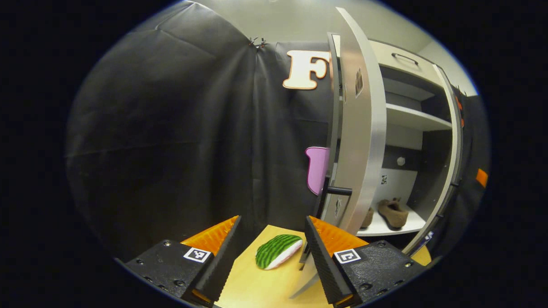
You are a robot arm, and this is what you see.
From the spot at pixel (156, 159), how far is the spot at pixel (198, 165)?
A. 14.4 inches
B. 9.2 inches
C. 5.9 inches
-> C
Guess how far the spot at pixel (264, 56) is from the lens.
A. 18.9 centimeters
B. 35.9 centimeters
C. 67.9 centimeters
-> C
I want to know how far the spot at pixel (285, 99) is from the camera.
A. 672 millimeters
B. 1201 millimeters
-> A
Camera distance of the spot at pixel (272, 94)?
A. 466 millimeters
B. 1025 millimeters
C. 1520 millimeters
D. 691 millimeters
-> D
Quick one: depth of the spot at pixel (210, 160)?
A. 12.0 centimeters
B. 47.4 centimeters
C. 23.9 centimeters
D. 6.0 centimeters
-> B
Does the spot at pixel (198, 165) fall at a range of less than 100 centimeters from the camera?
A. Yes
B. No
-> A
